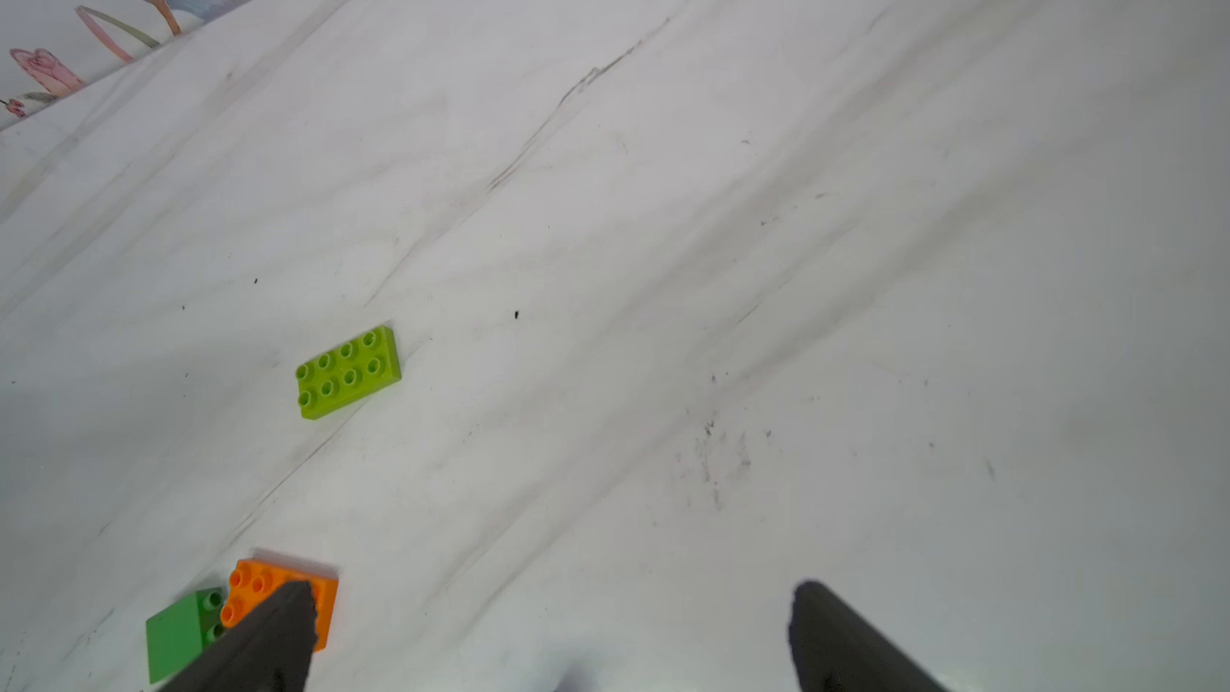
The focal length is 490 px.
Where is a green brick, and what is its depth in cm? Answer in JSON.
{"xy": [355, 368], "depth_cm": 28.6}
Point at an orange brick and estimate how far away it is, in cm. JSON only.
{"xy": [257, 578], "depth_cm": 26.3}
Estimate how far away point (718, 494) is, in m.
0.215
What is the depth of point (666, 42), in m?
0.290
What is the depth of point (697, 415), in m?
0.227
